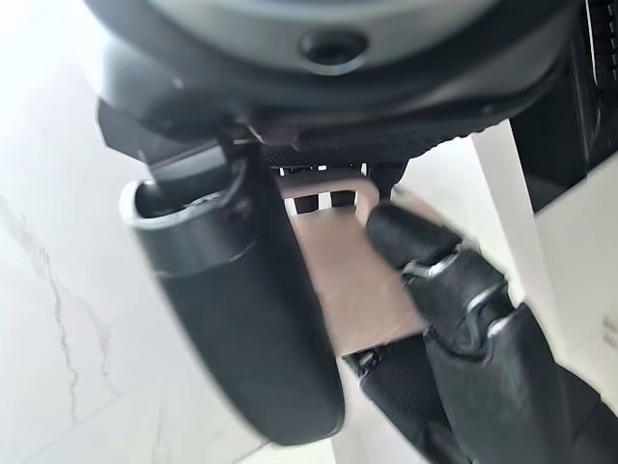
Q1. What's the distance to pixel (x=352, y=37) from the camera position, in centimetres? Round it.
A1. About 4 cm from the camera.

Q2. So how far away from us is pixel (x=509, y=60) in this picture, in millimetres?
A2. 47 mm.

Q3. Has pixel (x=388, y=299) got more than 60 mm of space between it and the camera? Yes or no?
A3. yes

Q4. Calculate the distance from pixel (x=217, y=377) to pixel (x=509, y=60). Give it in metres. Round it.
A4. Straight line: 0.08 m.

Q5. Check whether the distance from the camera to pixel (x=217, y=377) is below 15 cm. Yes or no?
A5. yes

